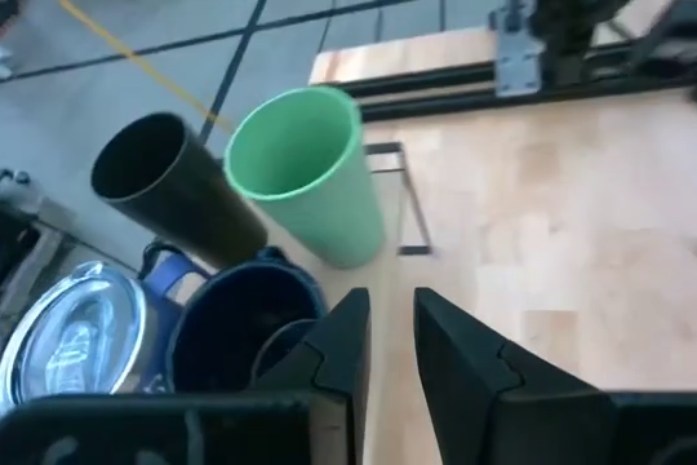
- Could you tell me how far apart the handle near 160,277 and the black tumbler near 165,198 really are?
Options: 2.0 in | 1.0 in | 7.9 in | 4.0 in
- 2.0 in
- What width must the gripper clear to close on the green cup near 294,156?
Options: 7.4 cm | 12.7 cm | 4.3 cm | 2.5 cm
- 7.4 cm
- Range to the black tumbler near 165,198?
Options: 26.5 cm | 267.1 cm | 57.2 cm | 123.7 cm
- 26.5 cm
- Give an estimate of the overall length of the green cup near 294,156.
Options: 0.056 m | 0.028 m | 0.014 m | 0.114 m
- 0.114 m
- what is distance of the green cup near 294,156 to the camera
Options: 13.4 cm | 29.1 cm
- 29.1 cm
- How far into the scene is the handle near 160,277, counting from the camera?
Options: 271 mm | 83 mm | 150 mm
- 271 mm
